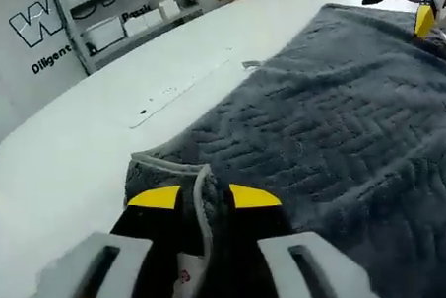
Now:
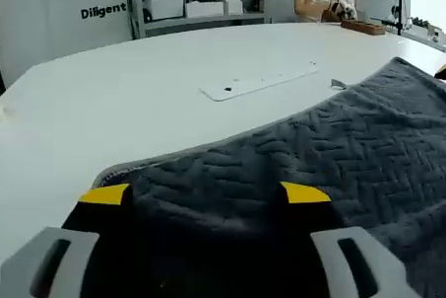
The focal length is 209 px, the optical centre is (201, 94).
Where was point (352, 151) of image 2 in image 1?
[249, 143]
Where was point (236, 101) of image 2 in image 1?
[149, 122]
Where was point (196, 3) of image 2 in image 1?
[133, 19]
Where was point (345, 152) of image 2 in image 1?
[239, 147]
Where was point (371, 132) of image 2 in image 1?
[279, 111]
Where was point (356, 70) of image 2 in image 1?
[277, 38]
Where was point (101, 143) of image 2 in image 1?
[57, 195]
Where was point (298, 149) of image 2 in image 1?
[189, 158]
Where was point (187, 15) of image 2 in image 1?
[128, 34]
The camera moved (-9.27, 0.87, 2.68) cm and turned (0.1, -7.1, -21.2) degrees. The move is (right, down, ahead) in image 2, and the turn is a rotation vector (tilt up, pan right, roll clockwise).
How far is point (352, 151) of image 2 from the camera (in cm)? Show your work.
Same point in image 1: (249, 143)
Lens distortion: too large to triangulate
Depth by eye ≈ 14.8 cm
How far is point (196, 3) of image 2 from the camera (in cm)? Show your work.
Same point in image 1: (133, 19)
Lens distortion: too large to triangulate
Depth by eye ≈ 210.2 cm
